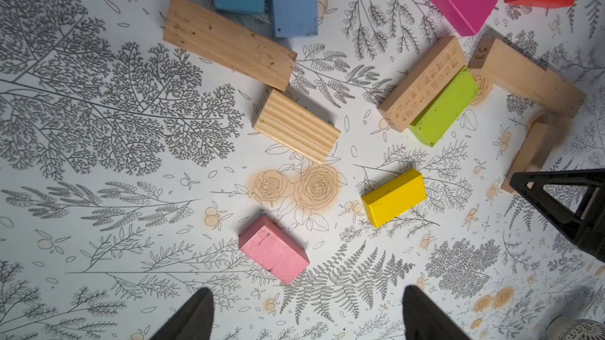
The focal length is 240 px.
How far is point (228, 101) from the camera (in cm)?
16.8
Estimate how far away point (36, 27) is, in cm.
12.9
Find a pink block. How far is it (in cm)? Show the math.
Pixel: (274, 250)
Endpoints: (247, 227), (300, 273)
Size in pixels = sqrt((300 - 247)^2 + (273 - 227)^2) = 70 px
True size ≈ 6.3 cm
Depth = focal length * true size / size in pixels = 240 * 6.3 / 70 = 21.6 cm
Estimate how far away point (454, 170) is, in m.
0.250
